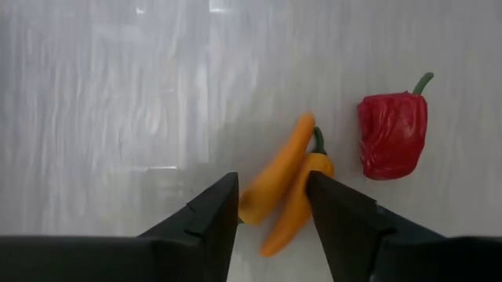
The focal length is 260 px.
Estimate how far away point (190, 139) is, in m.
0.112
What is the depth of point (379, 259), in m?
0.061
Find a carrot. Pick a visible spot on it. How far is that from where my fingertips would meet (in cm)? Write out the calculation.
Where the fingertips would meet: at (276, 187), depth ≈ 11.0 cm
Carrot: at (260, 196), depth ≈ 9.9 cm
Forward = object depth - fingertip depth = 9.9 - 11.0 = -1.1 cm
Right of the fingertips ≈ -0.7 cm
Down from the fingertips ≈ 0.2 cm
Total distance = √(forward² + right² + down²) = √((-1.1)² + (-0.7)² + 0.2²) = 1.3 cm
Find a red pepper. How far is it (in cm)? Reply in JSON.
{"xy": [391, 113], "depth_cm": 9.4}
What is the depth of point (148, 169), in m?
0.111
